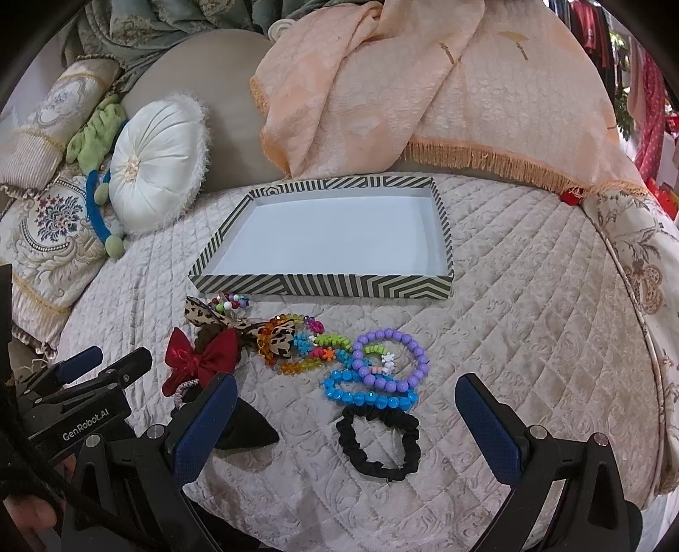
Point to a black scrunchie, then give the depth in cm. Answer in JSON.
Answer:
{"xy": [346, 435], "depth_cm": 18.2}

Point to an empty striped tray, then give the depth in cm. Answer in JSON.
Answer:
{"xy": [322, 286], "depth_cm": 27.6}

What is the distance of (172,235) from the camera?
19.12 inches

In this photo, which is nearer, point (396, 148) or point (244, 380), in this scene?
point (244, 380)

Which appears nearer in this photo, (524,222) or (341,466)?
(341,466)

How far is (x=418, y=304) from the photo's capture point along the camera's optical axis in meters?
0.27

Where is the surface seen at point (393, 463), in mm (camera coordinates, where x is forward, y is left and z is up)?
(170, -39, -123)

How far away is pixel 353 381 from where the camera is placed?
0.723 ft

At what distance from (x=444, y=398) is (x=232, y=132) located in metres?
0.69

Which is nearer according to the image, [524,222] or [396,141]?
[524,222]

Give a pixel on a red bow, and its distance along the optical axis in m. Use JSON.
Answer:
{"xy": [203, 356], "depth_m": 0.228}

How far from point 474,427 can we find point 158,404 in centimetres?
31.2

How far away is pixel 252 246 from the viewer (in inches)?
14.91

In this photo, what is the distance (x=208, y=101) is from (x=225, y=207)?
308mm

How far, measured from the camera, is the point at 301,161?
49.3 centimetres

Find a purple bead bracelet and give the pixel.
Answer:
(399, 337)

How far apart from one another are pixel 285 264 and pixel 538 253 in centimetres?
35.0

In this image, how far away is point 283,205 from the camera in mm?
444

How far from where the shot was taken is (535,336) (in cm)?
21.3

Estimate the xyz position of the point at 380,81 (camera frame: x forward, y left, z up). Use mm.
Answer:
(351, -72, 403)

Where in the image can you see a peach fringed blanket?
(446, 76)

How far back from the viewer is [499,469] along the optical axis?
0.204 feet

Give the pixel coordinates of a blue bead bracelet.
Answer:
(364, 397)
